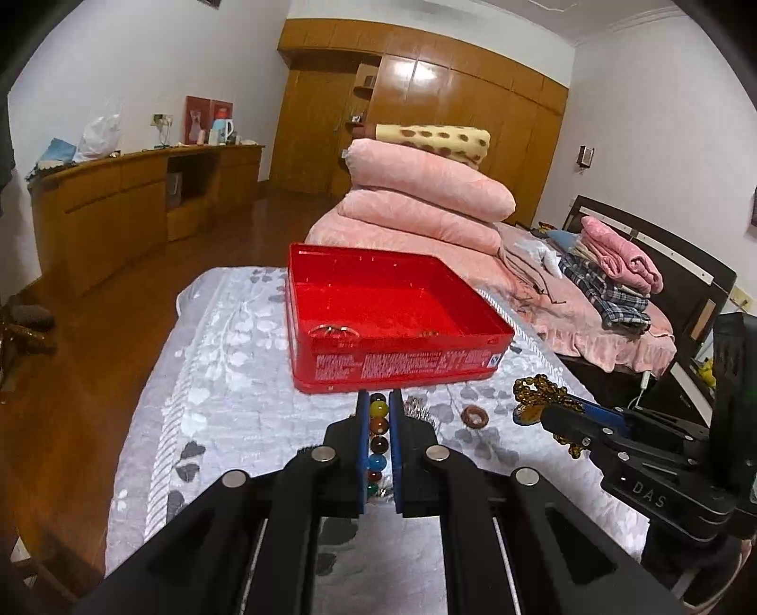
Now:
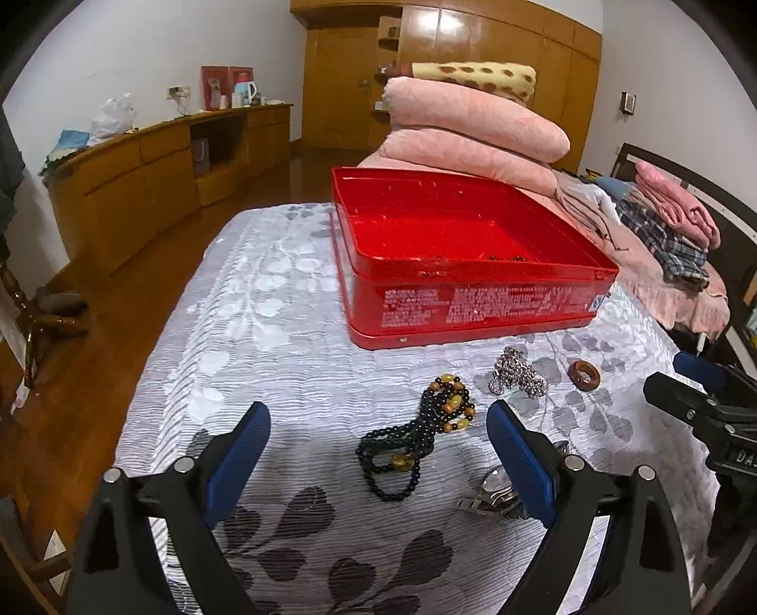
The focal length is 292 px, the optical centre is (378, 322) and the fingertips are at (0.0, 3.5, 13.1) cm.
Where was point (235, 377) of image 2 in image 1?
[214, 407]
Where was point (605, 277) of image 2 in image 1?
[499, 341]
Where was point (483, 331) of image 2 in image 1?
[392, 383]
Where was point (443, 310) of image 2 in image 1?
[358, 369]
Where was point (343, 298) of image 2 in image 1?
[291, 355]
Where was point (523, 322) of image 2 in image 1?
[426, 377]
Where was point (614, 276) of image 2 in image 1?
[516, 337]
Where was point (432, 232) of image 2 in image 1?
[367, 300]
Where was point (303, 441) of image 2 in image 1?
[260, 451]
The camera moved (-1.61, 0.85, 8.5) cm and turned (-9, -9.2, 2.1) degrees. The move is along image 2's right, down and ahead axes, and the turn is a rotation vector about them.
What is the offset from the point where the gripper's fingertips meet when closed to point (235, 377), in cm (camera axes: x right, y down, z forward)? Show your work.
Match in image 1: (214, 407)
Lens distortion: too large to triangulate
Depth ≈ 16.2 cm
Right of the camera ≈ -8.8 cm
Down from the camera ≈ 3.4 cm
From the fingertips = (right, down, depth) - fingertips = (-8.8, 3.4, 16.2) - (0.0, 3.5, 13.1) = (-8.8, -0.1, 3.1) cm
Is that point where the fingertips would close? no
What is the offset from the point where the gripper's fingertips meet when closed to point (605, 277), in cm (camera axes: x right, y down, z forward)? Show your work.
Match in image 1: (499, 341)
Lens distortion: too large to triangulate
Depth ≈ 19.4 cm
Right of the camera ≈ 19.7 cm
Down from the camera ≈ -3.9 cm
From the fingertips = (right, down, depth) - fingertips = (19.7, -3.9, 19.4) - (0.0, 3.5, 13.1) = (19.7, -7.4, 6.3) cm
Is that point where the fingertips would close? no
